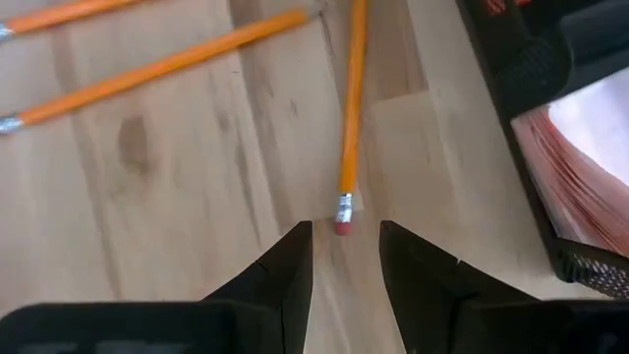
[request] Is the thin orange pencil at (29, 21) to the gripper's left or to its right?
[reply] left
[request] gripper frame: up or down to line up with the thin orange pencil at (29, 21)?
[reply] up
